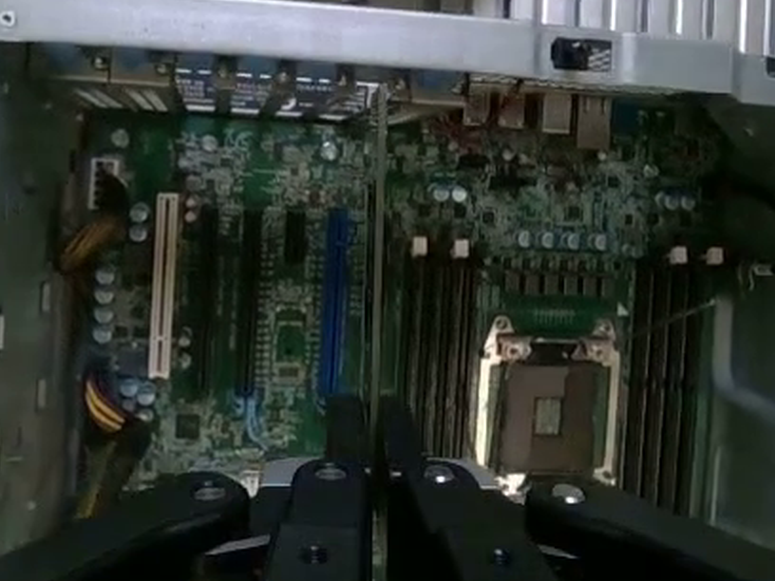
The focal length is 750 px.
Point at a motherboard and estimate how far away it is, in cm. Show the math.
Position in the image: (232, 316)
Edges: (83, 296), (635, 284)
Size in the image = √((635 - 83)² + (296 - 284)²) = 552 px
Actual size ≈ 27.9 cm
Depth = focal length · actual size / size in the image = 750 · 27.9 / 552 = 37.9 cm
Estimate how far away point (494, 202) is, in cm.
37.9
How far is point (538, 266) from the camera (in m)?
0.38
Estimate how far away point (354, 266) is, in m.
0.37
